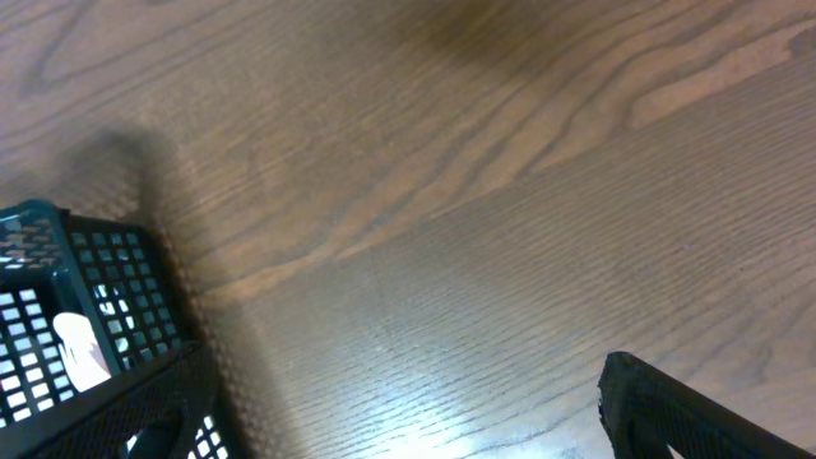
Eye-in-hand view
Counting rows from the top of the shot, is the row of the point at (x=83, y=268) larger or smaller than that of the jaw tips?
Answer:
smaller
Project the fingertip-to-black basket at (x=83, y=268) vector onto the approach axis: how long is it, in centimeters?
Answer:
14.3
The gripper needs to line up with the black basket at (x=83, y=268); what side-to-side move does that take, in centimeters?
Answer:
left 19.6
